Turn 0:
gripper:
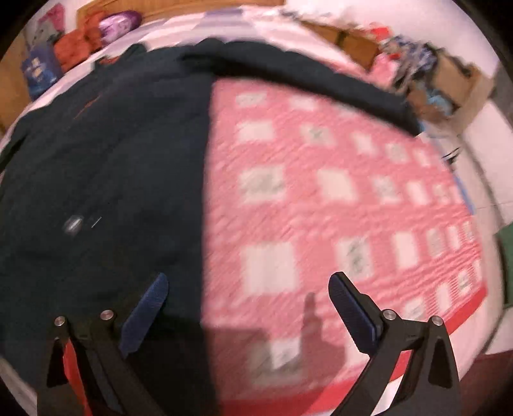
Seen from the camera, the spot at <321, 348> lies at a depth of 14 centimetres.
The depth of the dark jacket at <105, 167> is 19 centimetres.
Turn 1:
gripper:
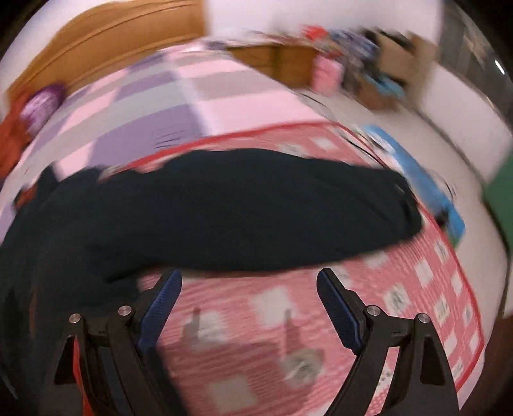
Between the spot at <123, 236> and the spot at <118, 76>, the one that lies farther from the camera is the spot at <118, 76>.
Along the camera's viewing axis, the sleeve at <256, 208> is 24 centimetres out.
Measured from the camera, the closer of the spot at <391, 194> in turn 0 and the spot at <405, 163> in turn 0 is the spot at <391, 194> in turn 0.
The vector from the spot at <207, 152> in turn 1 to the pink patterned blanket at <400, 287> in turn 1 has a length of 35 centimetres.
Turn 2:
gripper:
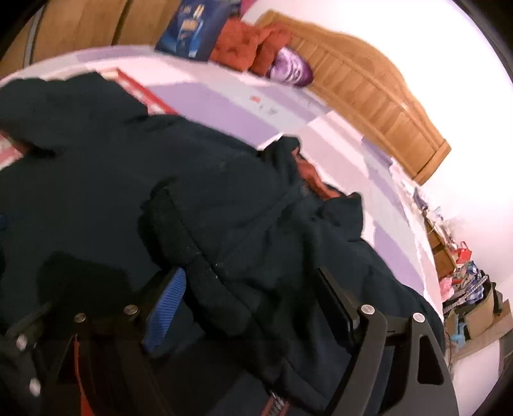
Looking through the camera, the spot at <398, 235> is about 50 centimetres away.
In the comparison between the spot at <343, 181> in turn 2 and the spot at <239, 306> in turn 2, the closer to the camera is the spot at <239, 306> in turn 2.
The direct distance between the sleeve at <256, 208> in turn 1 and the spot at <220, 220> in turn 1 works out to 5 centimetres.
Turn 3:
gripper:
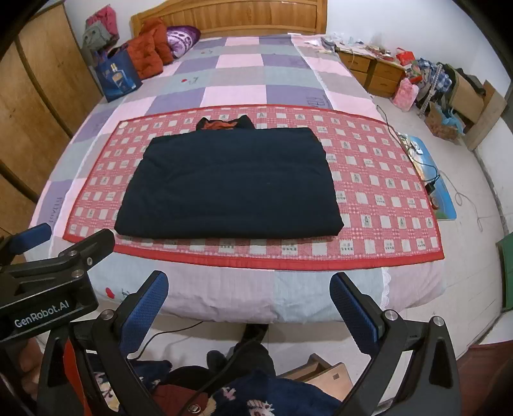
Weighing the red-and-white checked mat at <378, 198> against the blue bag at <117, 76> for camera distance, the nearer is the red-and-white checked mat.
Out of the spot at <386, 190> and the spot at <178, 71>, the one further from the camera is the spot at <178, 71>.
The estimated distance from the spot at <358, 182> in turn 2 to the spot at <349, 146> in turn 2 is 39 centimetres.
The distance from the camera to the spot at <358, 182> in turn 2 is 56 centimetres.
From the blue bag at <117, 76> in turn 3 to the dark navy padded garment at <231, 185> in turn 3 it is 128 centimetres.
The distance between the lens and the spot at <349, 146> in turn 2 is 84 centimetres.
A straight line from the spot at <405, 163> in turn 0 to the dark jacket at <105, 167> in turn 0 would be 45 centimetres long.
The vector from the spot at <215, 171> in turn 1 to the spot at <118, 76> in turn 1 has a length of 144 centimetres.
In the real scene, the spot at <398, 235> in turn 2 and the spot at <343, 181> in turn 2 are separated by 27 centimetres, point to point.
